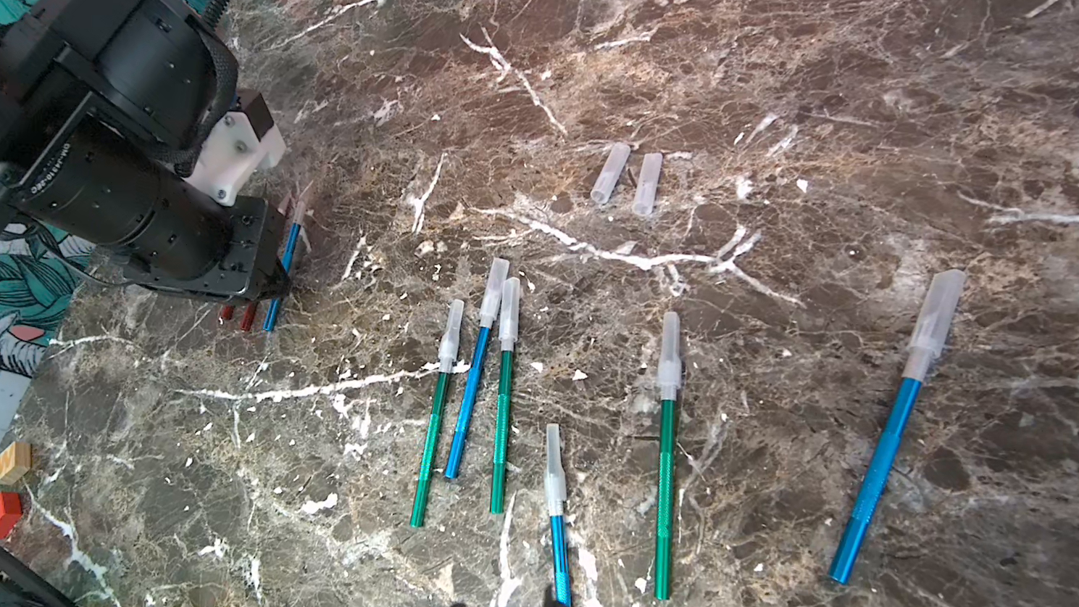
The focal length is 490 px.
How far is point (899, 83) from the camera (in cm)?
27.9
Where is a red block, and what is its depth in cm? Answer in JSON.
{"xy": [1, 517], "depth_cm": 47.5}
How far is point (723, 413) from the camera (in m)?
0.261
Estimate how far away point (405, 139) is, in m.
0.434
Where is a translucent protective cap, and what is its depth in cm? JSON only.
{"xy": [509, 326], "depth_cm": 32.1}
